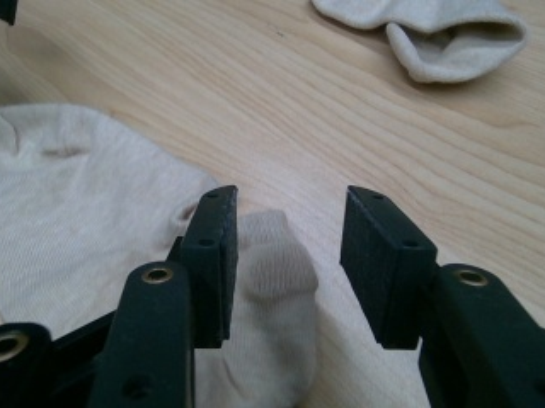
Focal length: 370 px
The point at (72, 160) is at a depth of 6.4 inches.
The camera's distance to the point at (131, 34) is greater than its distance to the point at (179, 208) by 3.4 inches.
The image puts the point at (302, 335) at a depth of 4.3 inches.
